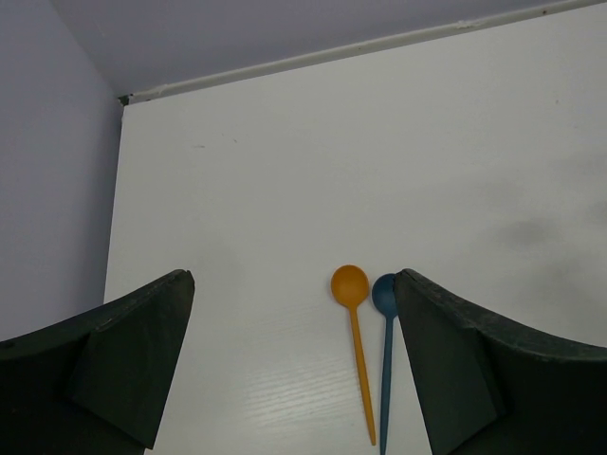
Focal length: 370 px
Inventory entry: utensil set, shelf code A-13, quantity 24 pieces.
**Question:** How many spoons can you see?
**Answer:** There are two spoons.

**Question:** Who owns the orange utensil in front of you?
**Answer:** I can't tell from the photo.

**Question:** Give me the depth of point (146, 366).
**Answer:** The z-distance from the camera to point (146, 366) is 10.8 centimeters.

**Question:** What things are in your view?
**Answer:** An orange spoon, a blue spoon, a white surface, grey walls or panels, and dark gripper fingers.

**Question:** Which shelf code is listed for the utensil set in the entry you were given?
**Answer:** A-13

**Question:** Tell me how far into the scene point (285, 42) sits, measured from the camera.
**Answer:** Along the camera's viewing axis, point (285, 42) is 62.7 centimeters out.

